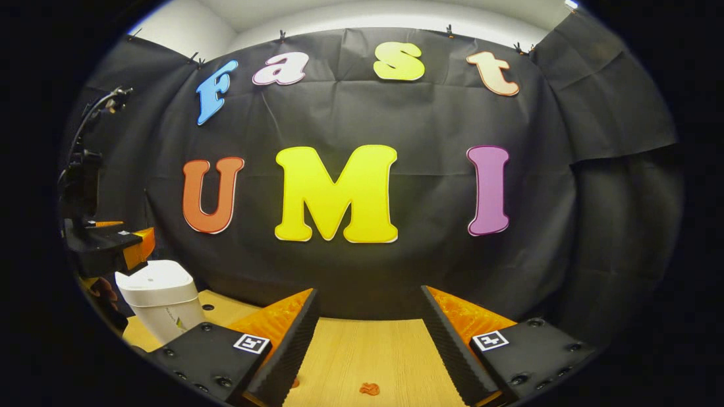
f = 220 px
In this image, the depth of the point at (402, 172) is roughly 566 millimetres.
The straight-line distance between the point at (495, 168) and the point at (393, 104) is 404 millimetres.
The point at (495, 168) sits 556 millimetres from the camera.
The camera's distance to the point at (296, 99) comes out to 619 millimetres.
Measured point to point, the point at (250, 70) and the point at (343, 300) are 1078 millimetres apart.
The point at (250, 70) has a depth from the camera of 637 millimetres.
